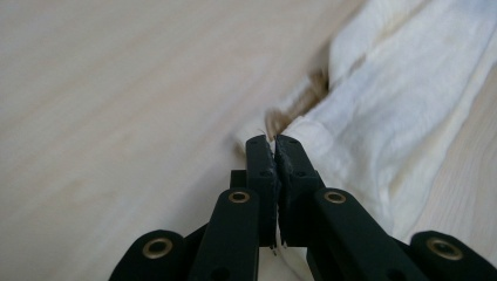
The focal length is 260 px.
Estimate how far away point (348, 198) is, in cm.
7.1
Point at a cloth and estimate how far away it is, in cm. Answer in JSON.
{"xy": [413, 52], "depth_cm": 17.0}
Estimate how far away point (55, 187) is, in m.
0.143
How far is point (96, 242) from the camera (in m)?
0.131
